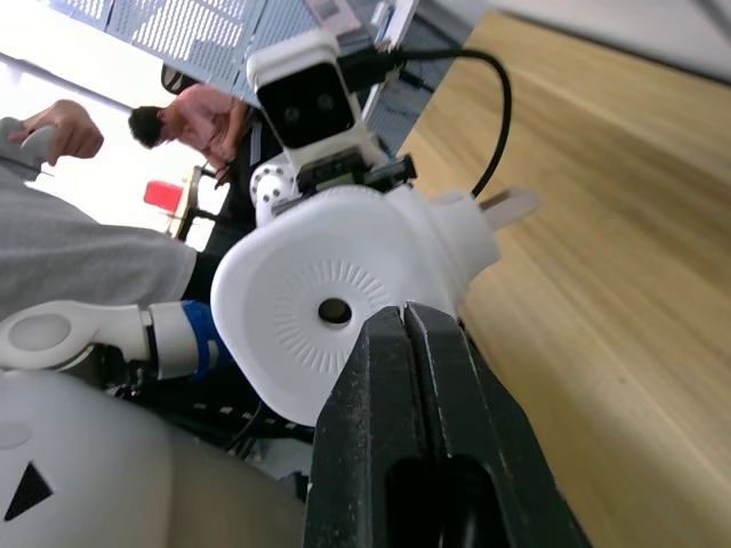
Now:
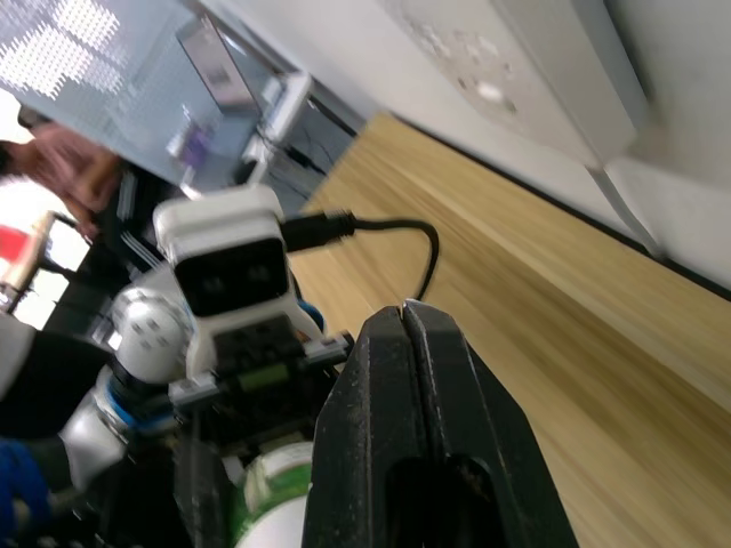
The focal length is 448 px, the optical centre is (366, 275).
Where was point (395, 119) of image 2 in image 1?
[504, 15]
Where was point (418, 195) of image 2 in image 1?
[528, 90]
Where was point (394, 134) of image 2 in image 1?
[503, 32]
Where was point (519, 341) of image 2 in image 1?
[631, 215]
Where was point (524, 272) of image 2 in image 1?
[639, 147]
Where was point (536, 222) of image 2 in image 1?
[654, 93]
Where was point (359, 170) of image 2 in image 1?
[468, 76]
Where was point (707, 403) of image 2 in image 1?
out of view
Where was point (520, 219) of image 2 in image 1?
[636, 94]
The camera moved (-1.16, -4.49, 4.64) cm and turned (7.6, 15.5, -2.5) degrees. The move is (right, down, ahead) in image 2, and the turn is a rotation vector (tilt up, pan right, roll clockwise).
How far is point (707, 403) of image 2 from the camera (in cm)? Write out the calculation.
Same point in image 1: out of view, so can't triangulate
Depth by eye ~ 26.2 cm
